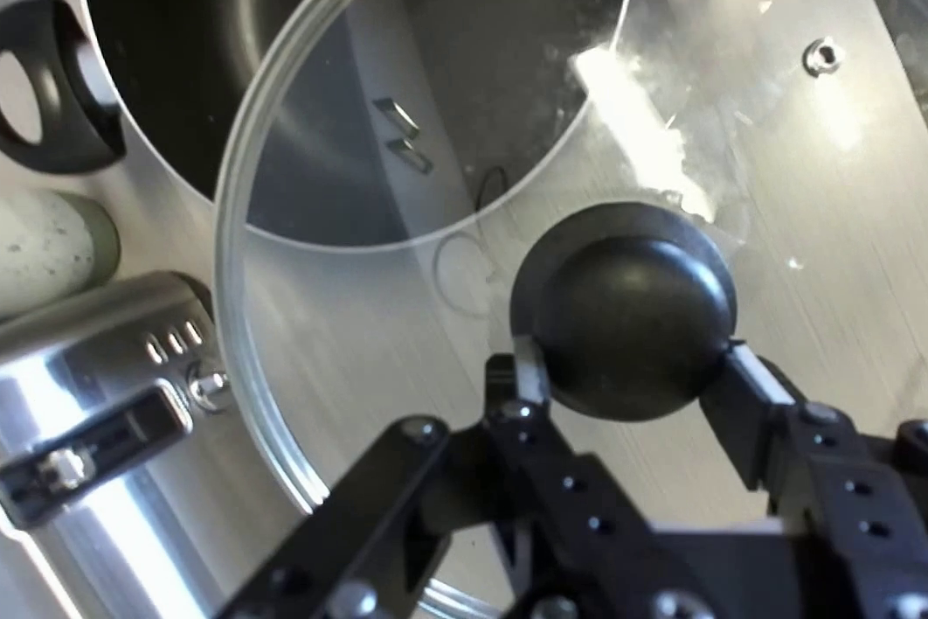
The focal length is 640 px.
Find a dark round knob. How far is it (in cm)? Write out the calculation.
Location: (622, 294)
Opposite edges: (567, 217), (688, 402)
Span in the image = sqrt((688 - 567)^2 + (402 - 217)^2) = 221 px
True span ≈ 5.6 cm
Depth = focal length * true span / span in the image = 640 * 5.6 / 221 = 16.2 cm
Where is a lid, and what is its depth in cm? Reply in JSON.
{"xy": [894, 196], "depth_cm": 34.2}
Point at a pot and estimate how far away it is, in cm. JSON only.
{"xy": [160, 65], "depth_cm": 32.9}
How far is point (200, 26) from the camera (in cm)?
35.1
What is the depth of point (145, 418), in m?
0.36
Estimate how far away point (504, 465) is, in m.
0.11
